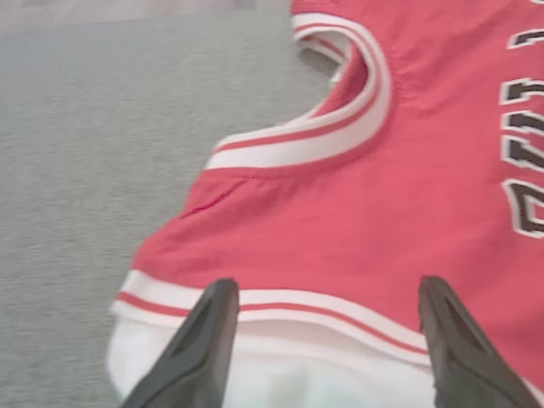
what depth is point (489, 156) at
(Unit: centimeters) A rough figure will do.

19 centimeters

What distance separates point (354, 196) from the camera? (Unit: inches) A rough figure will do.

8 inches

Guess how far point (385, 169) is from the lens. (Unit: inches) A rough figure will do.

8 inches

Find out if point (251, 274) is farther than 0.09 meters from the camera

Yes

